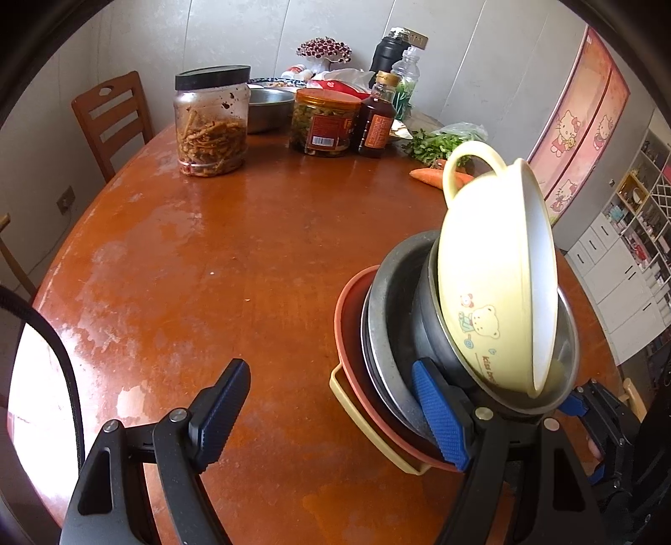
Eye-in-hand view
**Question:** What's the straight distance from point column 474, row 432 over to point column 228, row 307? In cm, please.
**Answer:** 17.0

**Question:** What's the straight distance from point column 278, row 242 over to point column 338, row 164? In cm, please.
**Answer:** 19.2

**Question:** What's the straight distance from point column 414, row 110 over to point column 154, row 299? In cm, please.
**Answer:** 110.2

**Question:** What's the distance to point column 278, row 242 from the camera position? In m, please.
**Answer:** 0.226

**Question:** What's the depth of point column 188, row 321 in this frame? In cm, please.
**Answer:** 16.4

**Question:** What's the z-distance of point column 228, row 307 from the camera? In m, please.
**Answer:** 0.178

